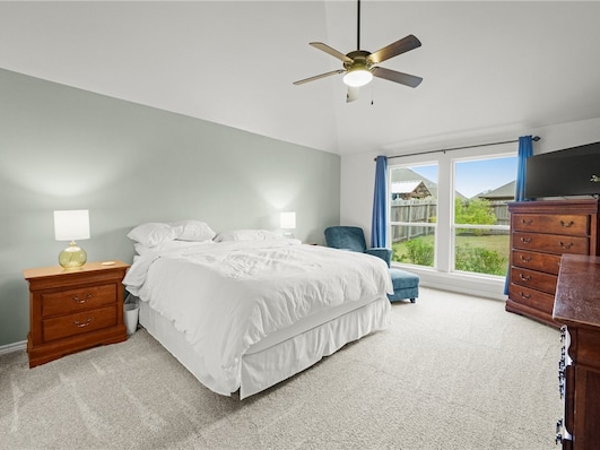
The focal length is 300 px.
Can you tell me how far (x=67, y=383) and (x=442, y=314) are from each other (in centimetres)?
372

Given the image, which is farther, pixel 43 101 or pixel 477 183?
pixel 477 183

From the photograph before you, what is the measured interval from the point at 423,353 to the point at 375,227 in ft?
9.73

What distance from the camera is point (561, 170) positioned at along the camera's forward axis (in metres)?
3.42

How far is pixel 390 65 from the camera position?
3.73 metres

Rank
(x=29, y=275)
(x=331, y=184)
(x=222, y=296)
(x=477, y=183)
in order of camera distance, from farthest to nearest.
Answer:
(x=331, y=184) > (x=477, y=183) > (x=29, y=275) > (x=222, y=296)

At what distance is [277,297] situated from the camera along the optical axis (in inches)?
80.2

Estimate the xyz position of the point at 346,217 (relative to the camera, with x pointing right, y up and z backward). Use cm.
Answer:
(92, 15, -608)

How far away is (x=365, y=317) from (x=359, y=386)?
82 cm

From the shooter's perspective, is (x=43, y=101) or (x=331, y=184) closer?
(x=43, y=101)

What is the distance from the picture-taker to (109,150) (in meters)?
3.19

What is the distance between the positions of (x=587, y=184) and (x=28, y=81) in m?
5.48

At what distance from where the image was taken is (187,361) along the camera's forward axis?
2.31 m

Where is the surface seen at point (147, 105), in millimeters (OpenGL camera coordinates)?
(-1750, 1366, -3458)

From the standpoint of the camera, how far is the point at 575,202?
3.07m

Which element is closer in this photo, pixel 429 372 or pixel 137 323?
pixel 429 372

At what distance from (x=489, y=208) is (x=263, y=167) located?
348cm

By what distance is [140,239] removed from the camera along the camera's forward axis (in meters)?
3.17

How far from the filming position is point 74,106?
2948 millimetres

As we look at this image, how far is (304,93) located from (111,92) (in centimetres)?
243

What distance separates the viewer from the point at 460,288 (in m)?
4.76

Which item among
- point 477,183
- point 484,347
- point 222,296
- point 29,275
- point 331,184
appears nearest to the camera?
point 222,296

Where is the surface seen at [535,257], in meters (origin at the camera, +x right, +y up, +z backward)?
(2.67, -0.37, -3.51)
